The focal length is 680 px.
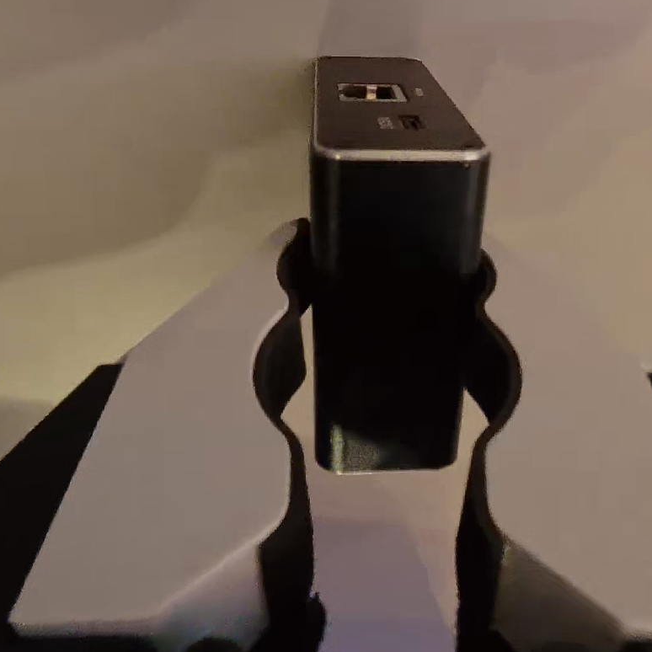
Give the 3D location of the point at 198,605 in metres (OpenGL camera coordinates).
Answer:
(-0.012, -0.026, -0.067)

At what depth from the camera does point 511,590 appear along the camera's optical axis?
0.230 ft

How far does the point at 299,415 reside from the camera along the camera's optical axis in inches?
9.00

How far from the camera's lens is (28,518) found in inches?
3.01

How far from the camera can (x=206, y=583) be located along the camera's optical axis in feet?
0.223

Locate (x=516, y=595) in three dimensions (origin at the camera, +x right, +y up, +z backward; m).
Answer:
(0.020, -0.028, -0.070)

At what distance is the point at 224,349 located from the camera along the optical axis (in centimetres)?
9.9

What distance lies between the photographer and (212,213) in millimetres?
191

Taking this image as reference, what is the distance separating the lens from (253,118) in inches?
7.01

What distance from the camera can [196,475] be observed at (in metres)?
0.080

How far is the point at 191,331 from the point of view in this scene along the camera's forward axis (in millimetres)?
102
